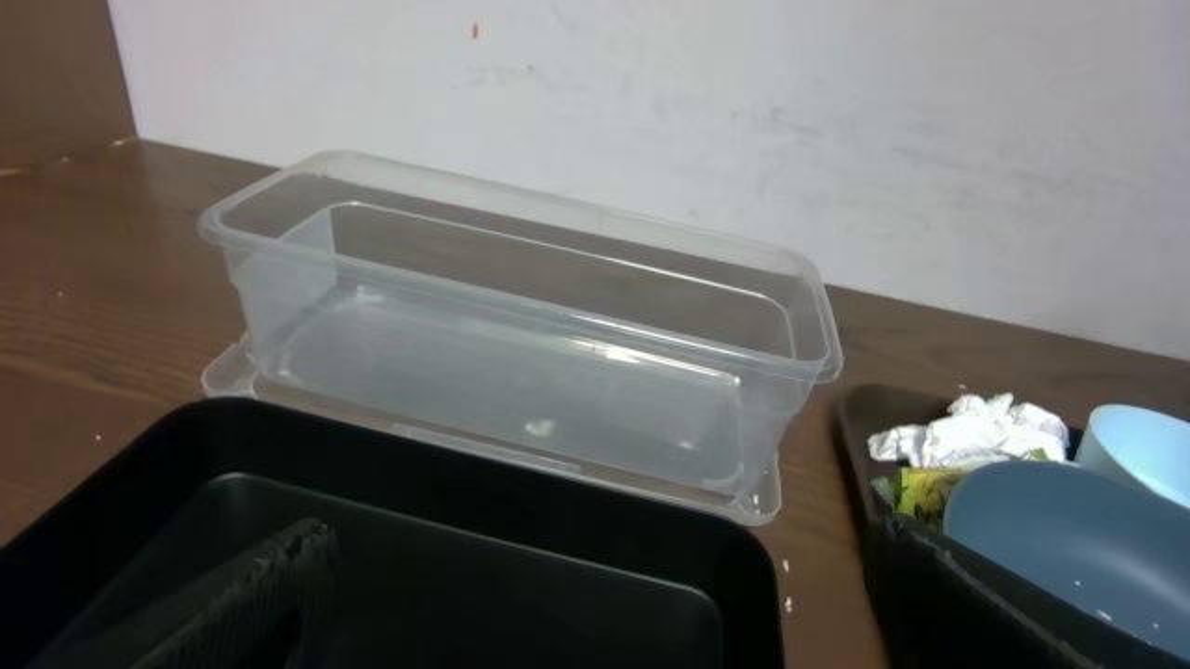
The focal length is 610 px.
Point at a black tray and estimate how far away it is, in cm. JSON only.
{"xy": [517, 567], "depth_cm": 27.7}
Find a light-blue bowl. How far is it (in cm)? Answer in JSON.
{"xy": [1142, 452], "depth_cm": 38.8}
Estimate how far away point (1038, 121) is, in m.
0.519
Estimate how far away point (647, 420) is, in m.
0.316
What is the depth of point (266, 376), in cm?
34.8
